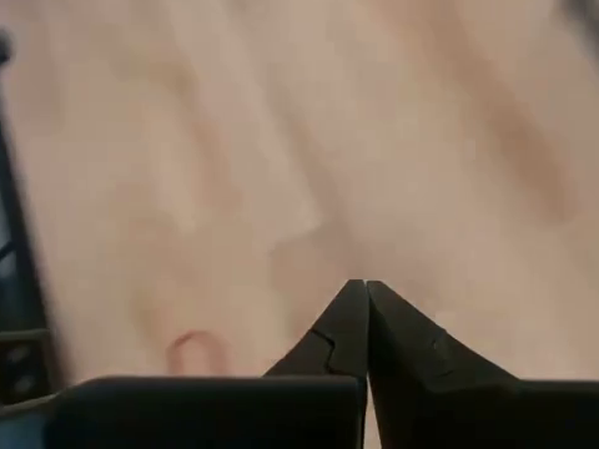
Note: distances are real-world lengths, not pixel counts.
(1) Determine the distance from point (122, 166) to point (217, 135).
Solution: approximately 3 inches
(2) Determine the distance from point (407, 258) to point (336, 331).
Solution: approximately 7 inches
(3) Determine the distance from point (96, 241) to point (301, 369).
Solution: approximately 11 inches
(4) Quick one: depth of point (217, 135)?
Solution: approximately 12 inches
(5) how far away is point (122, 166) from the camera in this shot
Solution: approximately 12 inches
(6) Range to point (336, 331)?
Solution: approximately 3 inches
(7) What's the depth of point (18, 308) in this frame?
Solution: approximately 11 inches
